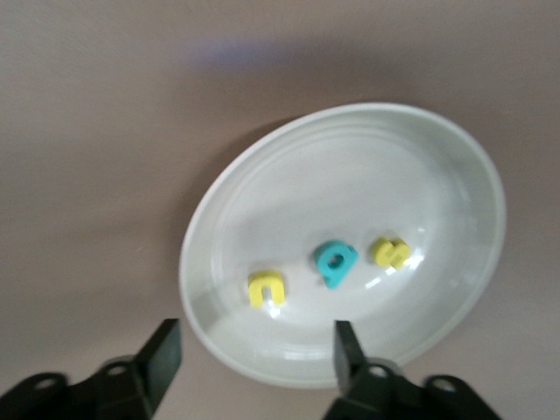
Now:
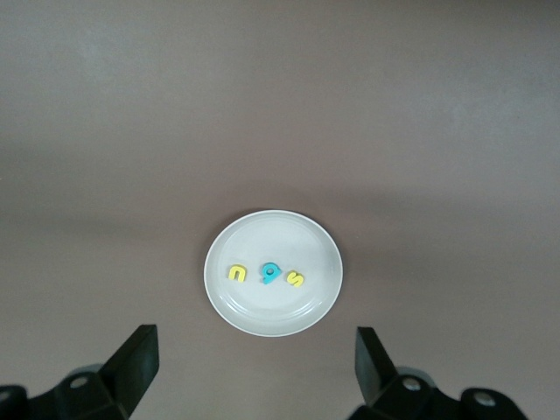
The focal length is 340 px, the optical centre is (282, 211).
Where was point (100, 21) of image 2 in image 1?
out of view
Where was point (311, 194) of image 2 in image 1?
[375, 43]
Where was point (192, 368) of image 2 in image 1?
out of view
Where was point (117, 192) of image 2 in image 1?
out of view
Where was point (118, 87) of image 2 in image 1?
out of view
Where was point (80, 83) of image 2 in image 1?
out of view
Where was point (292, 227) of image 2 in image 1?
[355, 147]
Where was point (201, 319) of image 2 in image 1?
[233, 384]
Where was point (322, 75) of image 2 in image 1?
out of view
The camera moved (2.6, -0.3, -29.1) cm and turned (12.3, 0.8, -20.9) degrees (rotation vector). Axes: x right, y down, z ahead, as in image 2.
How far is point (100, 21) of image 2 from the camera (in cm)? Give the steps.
Match in image 1: out of view, so can't triangulate
Estimated depth ≈ 41.1 cm
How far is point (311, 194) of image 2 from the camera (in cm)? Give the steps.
Match in image 1: (375, 43)
Lens distortion: small
With the camera's turn undone = (375, 43) rotated by (-12.3, -0.8, 20.9) degrees = (401, 164)
Shift in x = 401 − 311 = 90 px
Pixels from centre = 401 − 282 = 119 px
Depth = (focal length × move right − pixels from centre × move ahead) / shift = (340 × 2.6 − 119 × (-29.1)) / 90 = (884 − (-3462.9)) / 90 = 4346.9 / 90 = 48.3 cm
